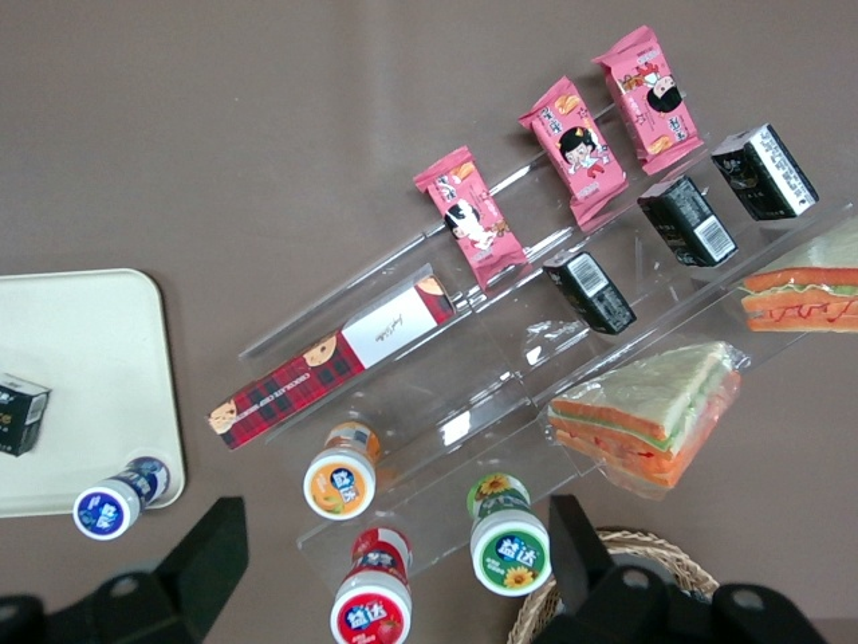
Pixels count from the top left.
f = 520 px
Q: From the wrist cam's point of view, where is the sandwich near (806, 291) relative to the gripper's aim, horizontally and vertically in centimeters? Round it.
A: The horizontal and vertical correction to target the sandwich near (806, 291) is 27 centimetres to the right and 5 centimetres up.
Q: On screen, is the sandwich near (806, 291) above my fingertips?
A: Yes.
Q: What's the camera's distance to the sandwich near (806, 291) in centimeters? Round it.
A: The estimated depth of the sandwich near (806, 291) from the camera is 36 centimetres.
